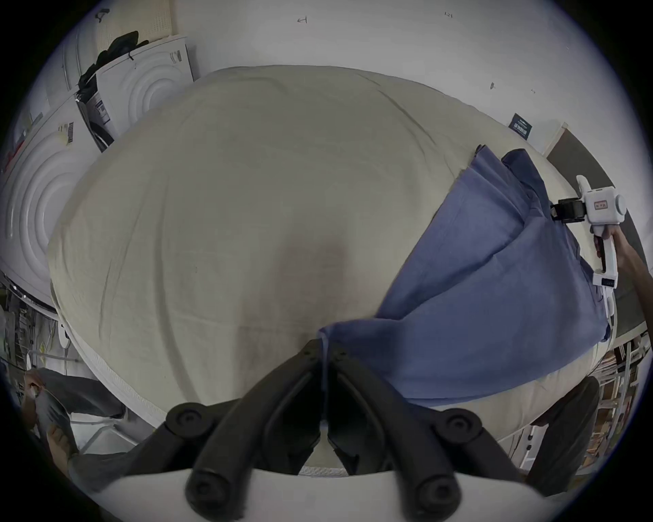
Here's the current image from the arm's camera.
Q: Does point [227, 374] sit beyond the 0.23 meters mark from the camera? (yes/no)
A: no
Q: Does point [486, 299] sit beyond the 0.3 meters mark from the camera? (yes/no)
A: no
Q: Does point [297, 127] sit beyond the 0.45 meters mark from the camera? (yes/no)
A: no
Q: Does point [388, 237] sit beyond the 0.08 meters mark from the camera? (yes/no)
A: yes
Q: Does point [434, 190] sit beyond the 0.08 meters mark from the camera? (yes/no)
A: yes
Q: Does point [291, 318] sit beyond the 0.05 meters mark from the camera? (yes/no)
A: yes
